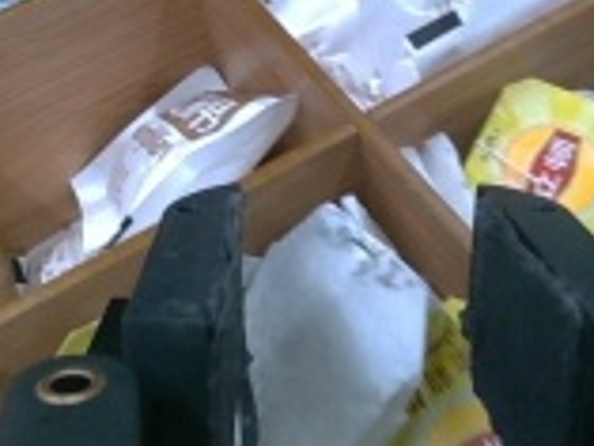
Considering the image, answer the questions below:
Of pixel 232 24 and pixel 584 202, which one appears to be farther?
pixel 232 24

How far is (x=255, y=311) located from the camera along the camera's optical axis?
12.2cm

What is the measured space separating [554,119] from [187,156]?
0.064 m

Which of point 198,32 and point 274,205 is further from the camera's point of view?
point 198,32

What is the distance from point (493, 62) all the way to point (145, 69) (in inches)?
3.33

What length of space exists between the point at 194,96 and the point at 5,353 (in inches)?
3.31

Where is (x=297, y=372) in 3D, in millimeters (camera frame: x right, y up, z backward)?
(0, -20, -109)

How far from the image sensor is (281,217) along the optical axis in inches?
5.09

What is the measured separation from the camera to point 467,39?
137 millimetres

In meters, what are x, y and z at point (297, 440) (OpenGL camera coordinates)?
(0.000, -0.028, -0.106)

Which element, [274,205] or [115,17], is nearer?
[274,205]

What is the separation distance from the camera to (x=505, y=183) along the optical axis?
0.134 m

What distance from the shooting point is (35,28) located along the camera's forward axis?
0.165 m

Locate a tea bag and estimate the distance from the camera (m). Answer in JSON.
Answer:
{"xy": [331, 326], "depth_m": 0.108}

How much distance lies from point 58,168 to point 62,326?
3.24 inches

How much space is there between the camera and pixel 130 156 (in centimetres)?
17.4

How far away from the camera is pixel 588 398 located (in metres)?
0.070

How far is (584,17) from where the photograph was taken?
13.8 cm
